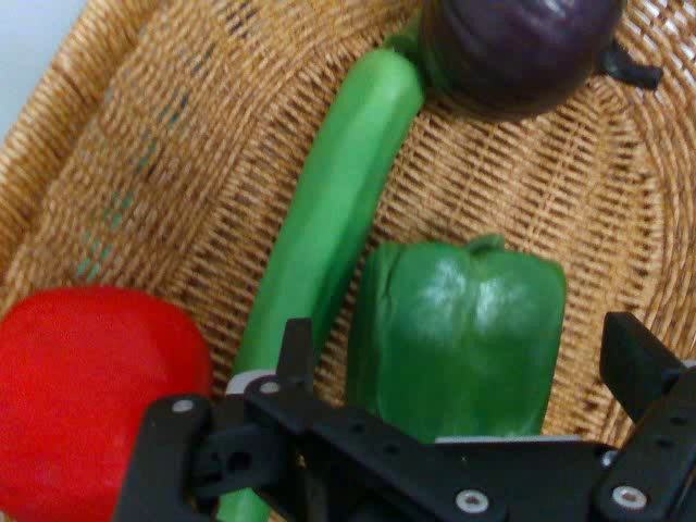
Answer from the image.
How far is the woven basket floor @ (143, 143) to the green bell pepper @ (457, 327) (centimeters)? It comes to 13.0 centimeters.
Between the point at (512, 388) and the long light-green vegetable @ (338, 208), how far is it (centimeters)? Just about 8.1 centimeters.
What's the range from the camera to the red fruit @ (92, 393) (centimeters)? Looks like 18.2 centimeters.
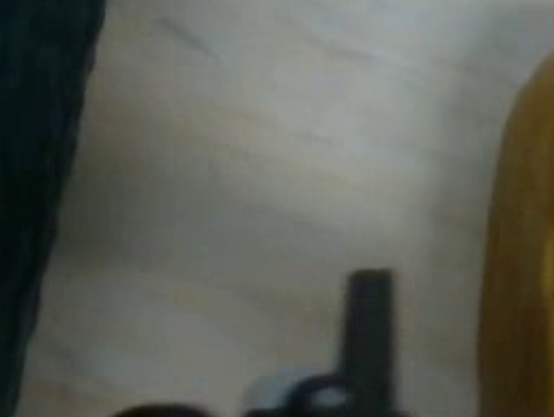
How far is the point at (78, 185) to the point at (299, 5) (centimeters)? It comes to 4.7 centimeters.
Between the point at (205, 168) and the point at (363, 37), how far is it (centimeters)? Just about 3.4 centimeters.
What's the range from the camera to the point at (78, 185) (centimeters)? Looks like 21.9 centimeters.
